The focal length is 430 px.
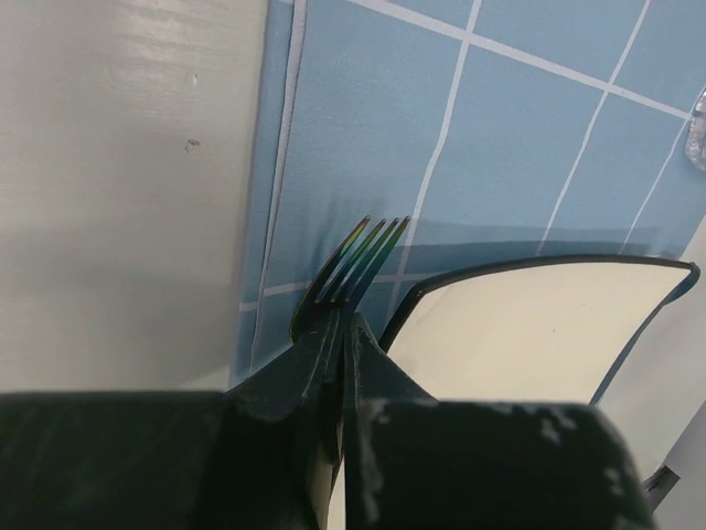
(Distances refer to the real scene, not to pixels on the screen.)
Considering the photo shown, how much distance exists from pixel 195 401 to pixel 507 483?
2.4 centimetres

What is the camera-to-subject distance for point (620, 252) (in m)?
0.25

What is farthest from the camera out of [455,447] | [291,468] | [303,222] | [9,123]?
[303,222]

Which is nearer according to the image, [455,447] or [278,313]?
[455,447]

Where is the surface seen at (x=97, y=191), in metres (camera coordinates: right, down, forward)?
(-0.058, -0.017, 0.096)

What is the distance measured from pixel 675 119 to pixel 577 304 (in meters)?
0.10

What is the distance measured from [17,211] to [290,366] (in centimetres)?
6.6

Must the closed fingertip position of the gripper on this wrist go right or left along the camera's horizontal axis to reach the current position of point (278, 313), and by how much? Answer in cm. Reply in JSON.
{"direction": "left", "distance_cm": 2.1}

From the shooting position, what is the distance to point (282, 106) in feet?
0.36

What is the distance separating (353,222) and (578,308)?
0.500 feet

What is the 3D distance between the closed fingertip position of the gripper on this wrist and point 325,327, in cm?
2.9

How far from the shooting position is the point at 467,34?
4.98 inches

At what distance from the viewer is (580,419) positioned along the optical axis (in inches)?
1.32

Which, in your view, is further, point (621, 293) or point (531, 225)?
point (621, 293)

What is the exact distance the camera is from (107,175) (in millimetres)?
95

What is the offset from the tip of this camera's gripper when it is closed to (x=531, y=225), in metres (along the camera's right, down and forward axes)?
(0.081, -0.035, 0.040)

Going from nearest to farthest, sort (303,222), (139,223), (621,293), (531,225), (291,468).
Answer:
(291,468) → (139,223) → (303,222) → (531,225) → (621,293)

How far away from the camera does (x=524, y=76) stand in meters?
0.15

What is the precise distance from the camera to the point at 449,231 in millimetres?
163

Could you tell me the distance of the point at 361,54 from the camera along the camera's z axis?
0.11 metres

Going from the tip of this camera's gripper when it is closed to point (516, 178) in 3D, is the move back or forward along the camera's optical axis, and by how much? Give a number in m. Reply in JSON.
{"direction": "forward", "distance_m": 0.020}

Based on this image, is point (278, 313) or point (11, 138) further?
point (278, 313)

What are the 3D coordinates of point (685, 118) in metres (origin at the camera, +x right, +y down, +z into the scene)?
(0.165, -0.076, 0.215)

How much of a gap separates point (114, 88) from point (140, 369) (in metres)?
0.07

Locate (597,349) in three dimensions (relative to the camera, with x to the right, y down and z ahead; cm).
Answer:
(14.8, 4.9, 26.4)

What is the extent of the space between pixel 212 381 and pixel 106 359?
3.3 cm

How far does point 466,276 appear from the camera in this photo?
0.483ft
